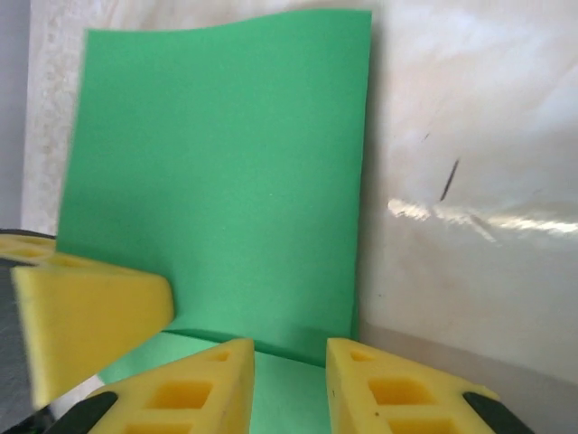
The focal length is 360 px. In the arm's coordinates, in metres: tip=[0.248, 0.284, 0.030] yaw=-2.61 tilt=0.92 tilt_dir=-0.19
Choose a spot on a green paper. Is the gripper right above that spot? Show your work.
Green paper: pixel (215, 162)
Where the gripper would land: (318, 347)
Gap right in the picture ≈ -0.031 m
Gap up in the picture ≈ 0.056 m
Picture right, in the arm's axes = (cos(yaw), sin(yaw)) = (cos(-2.61), sin(-2.61)) = (-0.862, -0.507)
Picture up, in the arm's axes = (-sin(yaw), cos(yaw)) = (0.507, -0.862)
Move = gap right × picture right + gap up × picture up = -0.031 × (-0.862, -0.507) + 0.056 × (0.507, -0.862) = (0.055, -0.033) m
Target = tip + move = (0.248, 0.284) + (0.055, -0.033) = (0.303, 0.251) m
Distance to move = √(0.055² + (-0.033)²) = 0.064 m
Lined up (within 0.02 m)? 0.064 ≥ 0.02, so no
